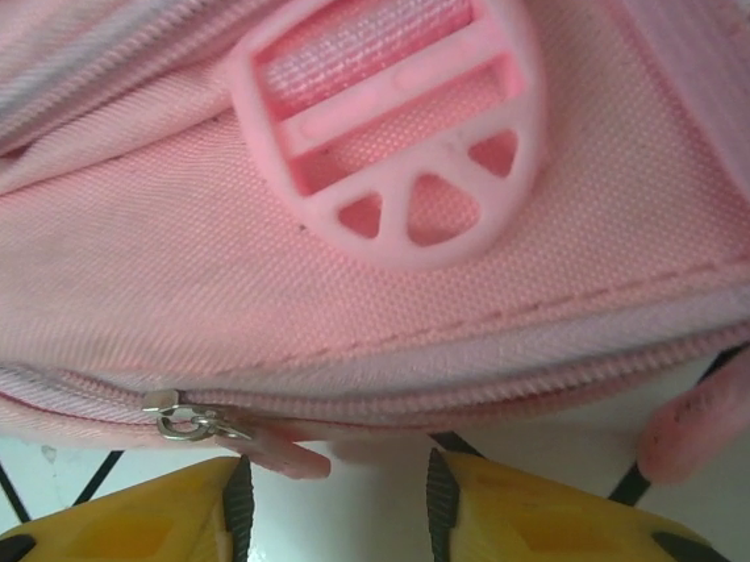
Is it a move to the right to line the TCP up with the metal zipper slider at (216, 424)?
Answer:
no
